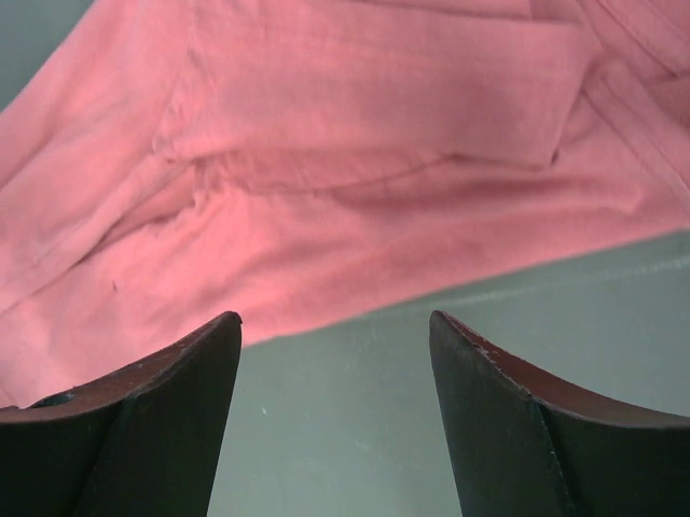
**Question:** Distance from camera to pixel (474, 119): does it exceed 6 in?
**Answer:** Yes

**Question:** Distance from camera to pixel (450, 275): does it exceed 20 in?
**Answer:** No

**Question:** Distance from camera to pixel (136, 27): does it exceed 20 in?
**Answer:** No

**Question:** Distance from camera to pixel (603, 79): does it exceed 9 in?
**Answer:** No

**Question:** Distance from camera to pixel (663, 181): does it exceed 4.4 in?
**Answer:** Yes

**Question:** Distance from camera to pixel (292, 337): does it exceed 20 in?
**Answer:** No

